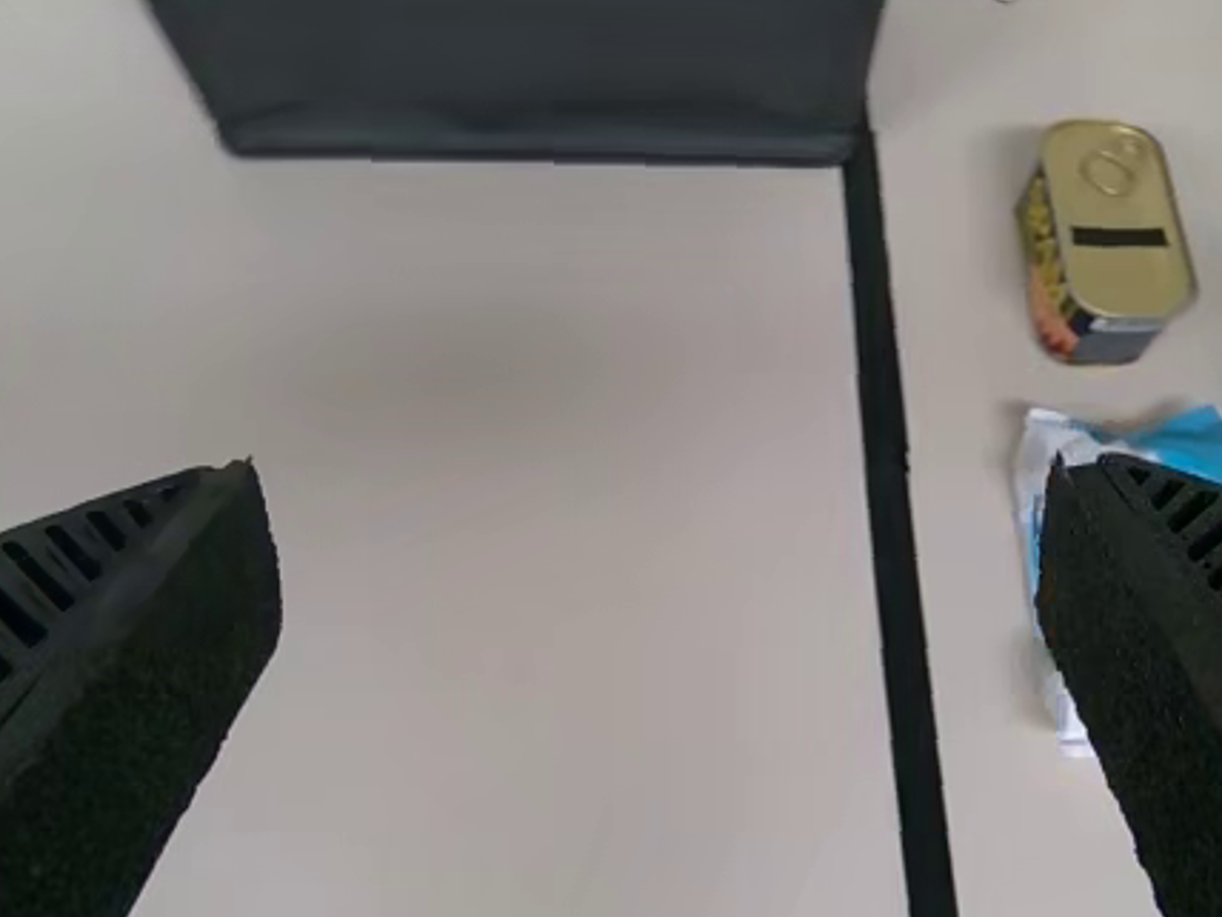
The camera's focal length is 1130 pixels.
To grasp the can, the gripper must open about 6 centimeters.
Judging from the image, the can is about 11 centimeters long.
